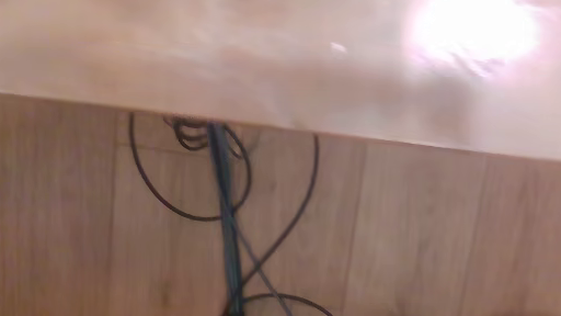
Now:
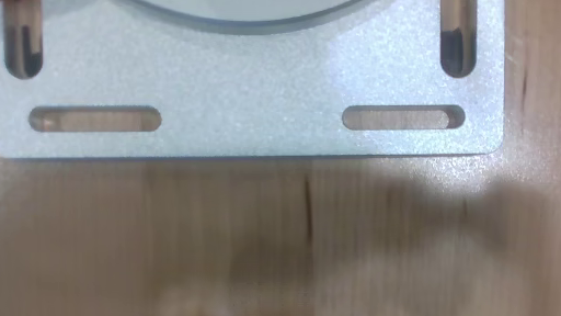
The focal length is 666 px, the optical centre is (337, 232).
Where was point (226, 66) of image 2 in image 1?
out of view
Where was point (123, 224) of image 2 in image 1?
out of view
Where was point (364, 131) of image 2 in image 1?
out of view
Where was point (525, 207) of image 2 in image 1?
out of view
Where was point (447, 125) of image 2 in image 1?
out of view
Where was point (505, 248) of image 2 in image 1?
out of view
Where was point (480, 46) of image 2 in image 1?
out of view
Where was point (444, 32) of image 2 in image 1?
out of view
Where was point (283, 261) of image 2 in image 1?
out of view
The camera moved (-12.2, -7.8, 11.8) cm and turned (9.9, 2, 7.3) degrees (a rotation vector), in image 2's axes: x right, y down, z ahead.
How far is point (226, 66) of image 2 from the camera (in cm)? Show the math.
In image 1: out of view, so can't triangulate
Depth ≈ 17.3 cm
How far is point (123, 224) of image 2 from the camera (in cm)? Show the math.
In image 1: out of view, so can't triangulate
Depth ≈ 18.0 cm
